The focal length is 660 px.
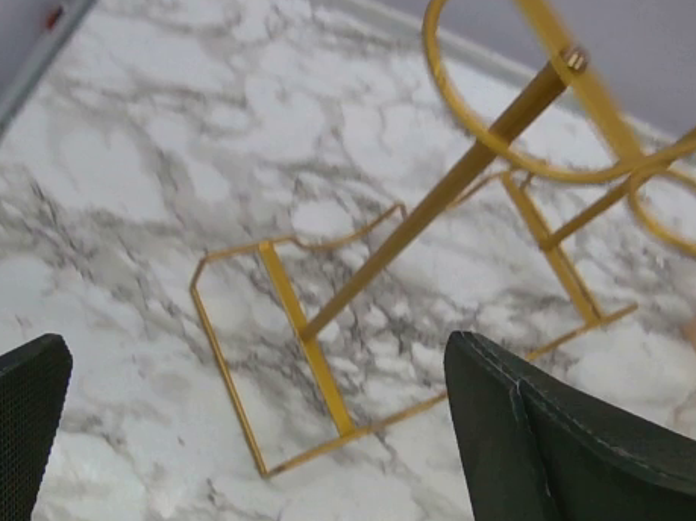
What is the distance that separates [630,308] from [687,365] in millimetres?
92

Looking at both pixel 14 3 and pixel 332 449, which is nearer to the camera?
pixel 332 449

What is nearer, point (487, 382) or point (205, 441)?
point (487, 382)

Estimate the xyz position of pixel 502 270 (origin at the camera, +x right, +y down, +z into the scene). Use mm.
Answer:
(135, 9, 597)

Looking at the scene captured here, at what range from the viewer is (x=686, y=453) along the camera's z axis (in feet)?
0.275

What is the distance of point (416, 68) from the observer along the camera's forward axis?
0.679 m

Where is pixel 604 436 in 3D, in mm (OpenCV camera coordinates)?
(33, 23, 88)

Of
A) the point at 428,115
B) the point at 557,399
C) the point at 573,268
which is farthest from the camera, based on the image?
the point at 428,115

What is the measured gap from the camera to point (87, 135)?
0.521 m

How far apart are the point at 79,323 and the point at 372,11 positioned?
0.450 m

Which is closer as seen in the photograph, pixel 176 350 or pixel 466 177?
pixel 466 177

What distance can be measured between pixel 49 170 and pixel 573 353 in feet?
1.512

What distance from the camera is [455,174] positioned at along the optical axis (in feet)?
0.877

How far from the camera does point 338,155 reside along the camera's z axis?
1.954 ft

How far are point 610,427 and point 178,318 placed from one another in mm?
419

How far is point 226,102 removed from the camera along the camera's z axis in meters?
0.581

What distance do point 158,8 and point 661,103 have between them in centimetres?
54.0

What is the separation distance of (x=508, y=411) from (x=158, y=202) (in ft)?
1.465

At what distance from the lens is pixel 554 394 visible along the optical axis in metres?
0.105

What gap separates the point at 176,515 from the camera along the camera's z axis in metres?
0.418

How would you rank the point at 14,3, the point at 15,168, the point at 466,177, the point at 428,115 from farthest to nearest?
the point at 428,115
the point at 14,3
the point at 15,168
the point at 466,177

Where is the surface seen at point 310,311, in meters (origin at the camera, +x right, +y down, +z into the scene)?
(-0.031, 0.040, 0.516)

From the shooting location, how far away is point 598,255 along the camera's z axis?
0.641m
